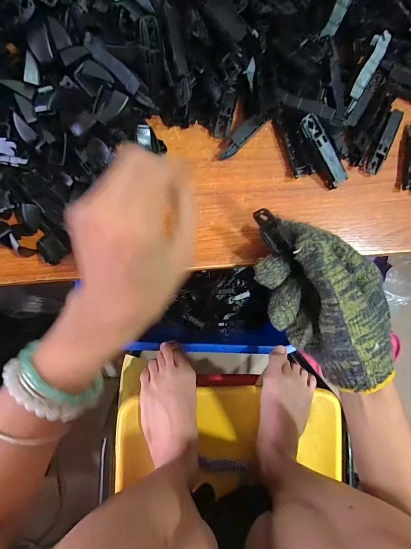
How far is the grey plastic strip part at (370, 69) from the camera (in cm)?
26.3
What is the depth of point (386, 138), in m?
0.280
